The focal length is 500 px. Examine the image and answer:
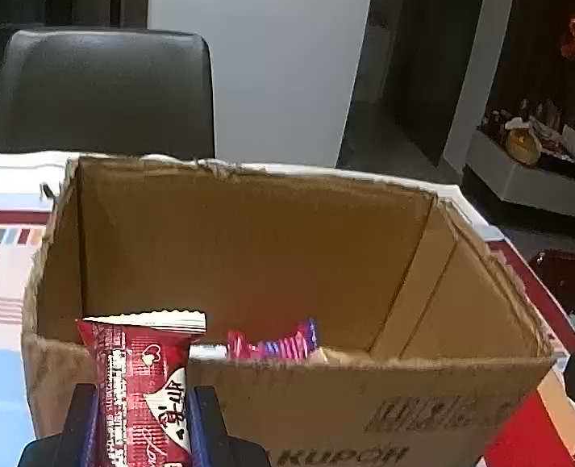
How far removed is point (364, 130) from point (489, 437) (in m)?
3.014

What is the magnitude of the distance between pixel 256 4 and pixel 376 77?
2423 millimetres

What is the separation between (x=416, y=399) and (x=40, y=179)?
479 millimetres

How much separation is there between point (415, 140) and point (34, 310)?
321.0 centimetres

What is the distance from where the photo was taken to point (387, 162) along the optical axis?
2740mm

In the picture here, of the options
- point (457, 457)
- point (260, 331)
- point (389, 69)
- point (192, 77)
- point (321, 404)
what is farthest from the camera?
point (389, 69)

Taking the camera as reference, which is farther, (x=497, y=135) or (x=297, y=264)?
(x=497, y=135)

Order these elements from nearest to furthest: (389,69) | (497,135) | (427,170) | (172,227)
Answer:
(172,227) < (497,135) < (427,170) < (389,69)

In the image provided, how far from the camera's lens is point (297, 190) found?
0.960 feet

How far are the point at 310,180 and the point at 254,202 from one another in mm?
36

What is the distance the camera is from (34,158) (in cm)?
54.7

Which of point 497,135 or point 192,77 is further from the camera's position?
point 497,135

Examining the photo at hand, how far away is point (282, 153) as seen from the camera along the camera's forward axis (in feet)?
4.801

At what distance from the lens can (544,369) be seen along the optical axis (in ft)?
0.659

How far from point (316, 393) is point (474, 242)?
0.154 meters

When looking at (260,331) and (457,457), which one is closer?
(457,457)

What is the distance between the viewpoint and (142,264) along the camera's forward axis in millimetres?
298

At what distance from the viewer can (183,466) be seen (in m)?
0.095

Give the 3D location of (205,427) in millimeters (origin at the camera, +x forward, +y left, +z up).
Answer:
(93, 15, -39)

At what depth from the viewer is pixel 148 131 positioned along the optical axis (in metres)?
0.812

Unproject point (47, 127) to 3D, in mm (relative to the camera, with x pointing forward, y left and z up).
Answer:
(766, 400, 189)

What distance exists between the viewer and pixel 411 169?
276.3cm

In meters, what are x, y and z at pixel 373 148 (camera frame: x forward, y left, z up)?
(2.870, -0.521, 0.491)
